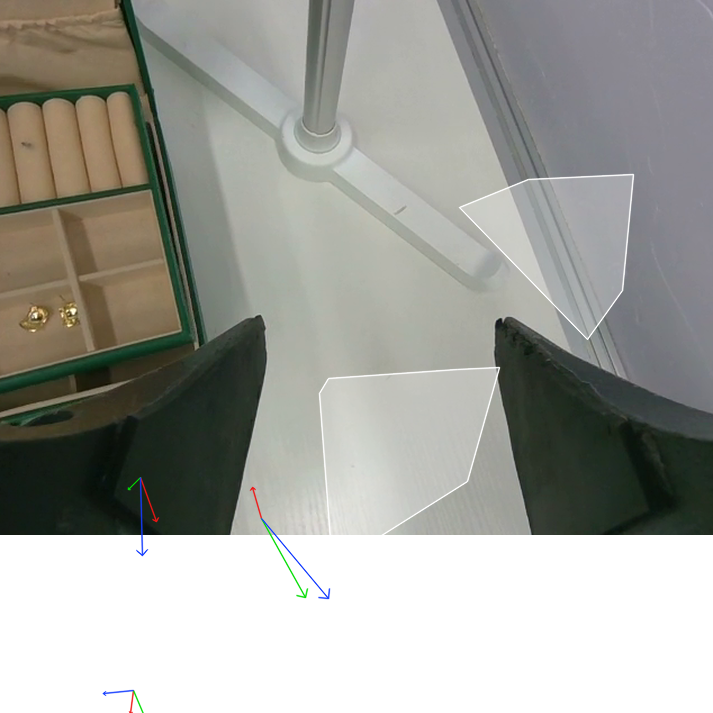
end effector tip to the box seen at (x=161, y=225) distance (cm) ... 19.2
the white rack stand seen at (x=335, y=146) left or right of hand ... left
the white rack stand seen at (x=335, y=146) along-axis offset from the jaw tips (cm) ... 23.3
